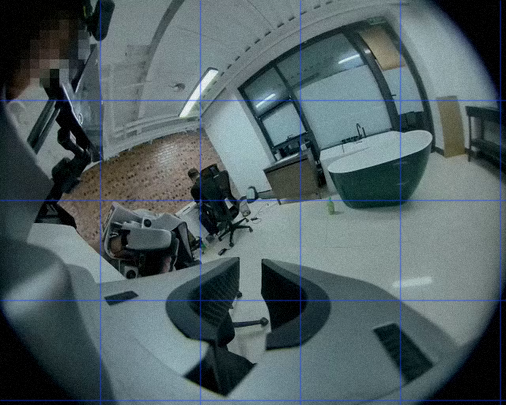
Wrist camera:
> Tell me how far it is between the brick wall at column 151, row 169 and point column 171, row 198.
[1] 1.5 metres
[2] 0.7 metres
2
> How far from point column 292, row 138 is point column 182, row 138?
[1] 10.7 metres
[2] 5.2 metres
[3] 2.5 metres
3
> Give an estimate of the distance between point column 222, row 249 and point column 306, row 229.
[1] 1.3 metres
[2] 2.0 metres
1
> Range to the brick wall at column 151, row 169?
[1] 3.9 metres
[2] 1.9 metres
2
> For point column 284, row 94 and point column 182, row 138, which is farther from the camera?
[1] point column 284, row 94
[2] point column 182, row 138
2
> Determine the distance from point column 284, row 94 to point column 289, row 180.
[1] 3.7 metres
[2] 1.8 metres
2
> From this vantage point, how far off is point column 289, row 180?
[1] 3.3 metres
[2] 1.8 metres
2
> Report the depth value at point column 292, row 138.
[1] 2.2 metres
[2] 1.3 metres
1
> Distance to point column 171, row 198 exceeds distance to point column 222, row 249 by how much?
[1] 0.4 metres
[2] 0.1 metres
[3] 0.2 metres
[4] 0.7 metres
1
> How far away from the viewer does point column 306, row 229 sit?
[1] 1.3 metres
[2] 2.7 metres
1
